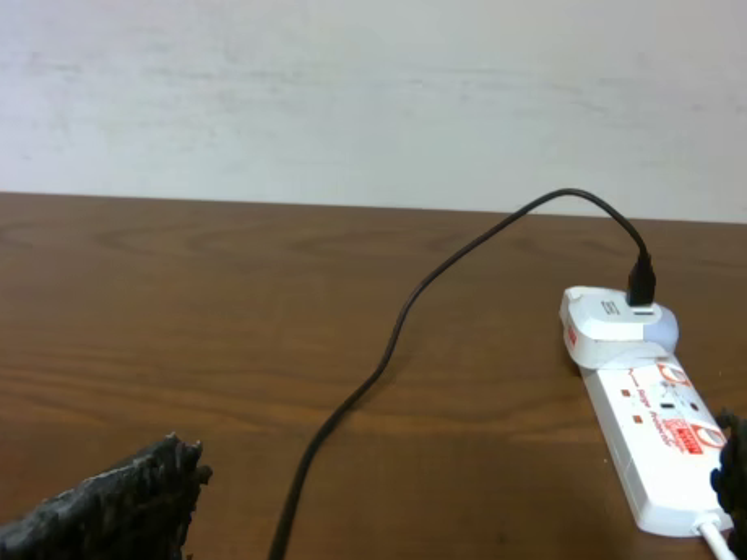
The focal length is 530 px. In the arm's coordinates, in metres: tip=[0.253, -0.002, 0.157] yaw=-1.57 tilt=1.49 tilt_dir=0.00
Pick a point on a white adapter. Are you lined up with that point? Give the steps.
White adapter: pixel (611, 318)
Where the gripper would land if it went straight down: below the image
Gap right in the image ≈ 0.105 m
Gap up in the image ≈ 0.213 m
Image right, in the arm's axes = (cos(yaw), sin(yaw)) = (cos(-1.57), sin(-1.57)) = (0.001, -1.000)
Image up, in the arm's axes = (-sin(yaw), cos(yaw)) = (1.000, 0.001)
Move = gap right * image right + gap up * image up = 0.105 * (0.001, -1.000) + 0.213 * (1.000, 0.001) = (0.213, -0.105) m
Goal = tip + move = (0.253, -0.002) + (0.213, -0.105) = (0.466, -0.107) m
Distance to move = sqrt(0.213^2 + (-0.105)^2) = 0.237 m
Lined up (within 0.02 m)? 0.237 >= 0.02, so no
